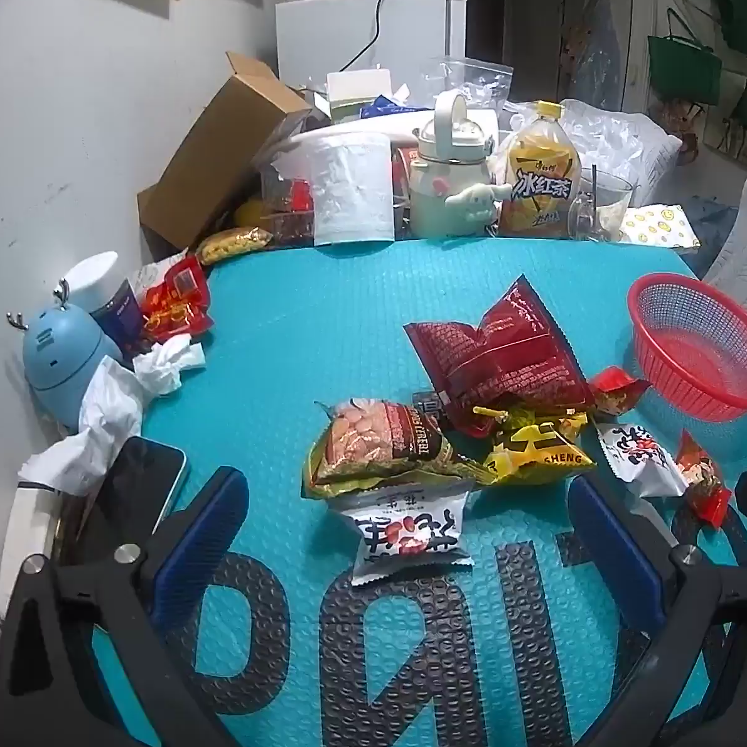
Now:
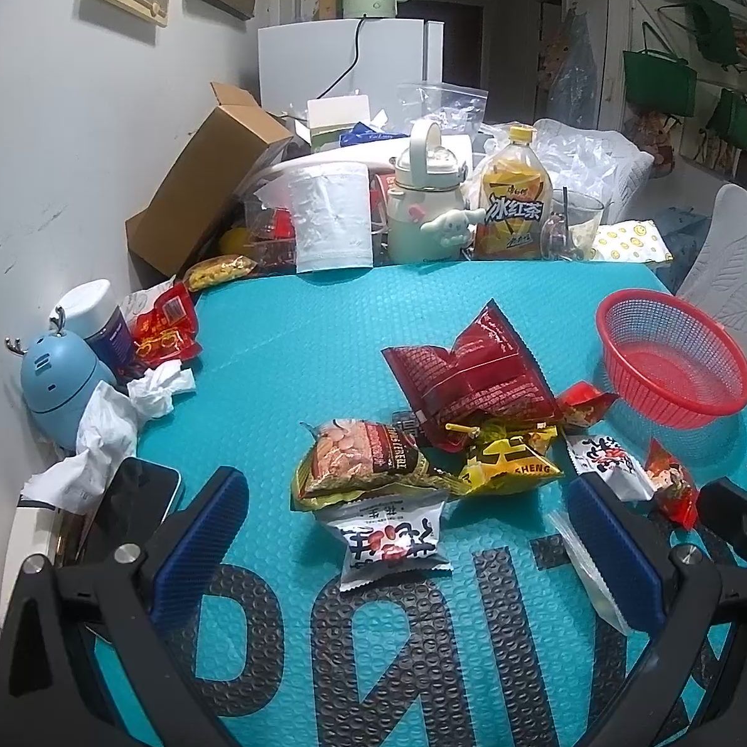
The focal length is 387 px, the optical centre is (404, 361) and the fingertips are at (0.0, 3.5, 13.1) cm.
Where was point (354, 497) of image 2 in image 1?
[371, 485]
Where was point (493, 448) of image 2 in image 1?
[522, 434]
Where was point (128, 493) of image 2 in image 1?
[132, 474]
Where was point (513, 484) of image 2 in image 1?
[541, 474]
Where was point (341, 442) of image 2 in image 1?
[358, 424]
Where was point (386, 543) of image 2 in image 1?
[404, 536]
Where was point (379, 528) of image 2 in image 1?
[397, 518]
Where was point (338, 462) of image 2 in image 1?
[354, 446]
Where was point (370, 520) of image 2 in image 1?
[387, 510]
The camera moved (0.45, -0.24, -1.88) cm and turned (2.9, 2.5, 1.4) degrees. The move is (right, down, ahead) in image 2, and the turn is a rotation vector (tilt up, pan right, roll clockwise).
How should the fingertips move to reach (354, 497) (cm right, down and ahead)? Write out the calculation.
In image 1: (371, 485)
Lens distortion: too large to triangulate
Estimated depth ≈ 20.3 cm
Right of the camera ≈ -2.7 cm
Down from the camera ≈ 7.5 cm
From the fingertips = (right, down, depth) − fingertips = (-2.7, 7.5, 20.3) − (0.0, 3.5, 13.1) = (-2.7, 4.0, 7.2) cm
Between the fingers? no
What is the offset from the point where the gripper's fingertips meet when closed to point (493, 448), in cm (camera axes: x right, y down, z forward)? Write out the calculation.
In image 1: (522, 434)
Lens distortion: too large to triangulate
Estimated depth ≈ 23.6 cm
Right of the camera ≈ 5.7 cm
Down from the camera ≈ 5.5 cm
From the fingertips = (right, down, depth) − fingertips = (5.7, 5.5, 23.6) − (0.0, 3.5, 13.1) = (5.7, 2.0, 10.5) cm
Between the fingers? no
